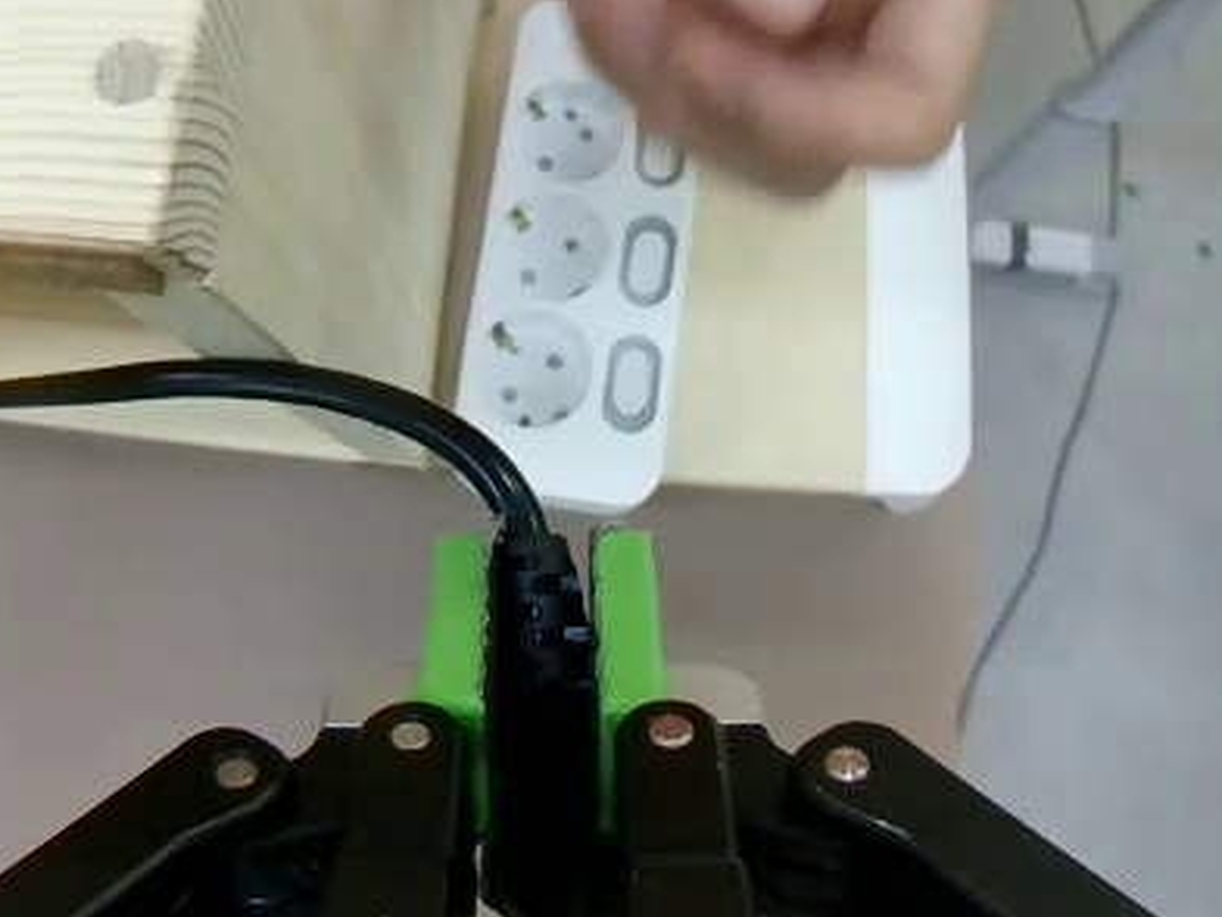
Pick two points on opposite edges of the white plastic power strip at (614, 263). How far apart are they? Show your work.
Real span ≈ 6.9 cm
Edge pixels: (485, 242), (685, 275)
Apparent span = sqrt((685 - 485)^2 + (275 - 242)^2) = 203 px
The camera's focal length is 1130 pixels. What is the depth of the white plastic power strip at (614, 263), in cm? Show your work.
Depth = focal length * real span / apparent span = 1130 * 6.9 / 203 = 38.4 cm
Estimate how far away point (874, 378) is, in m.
0.402
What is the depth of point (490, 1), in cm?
41.9
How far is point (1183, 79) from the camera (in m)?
1.433
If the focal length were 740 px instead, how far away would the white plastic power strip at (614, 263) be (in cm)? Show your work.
Depth = focal length * real span / apparent span = 740 * 6.9 / 203 = 25.2 cm
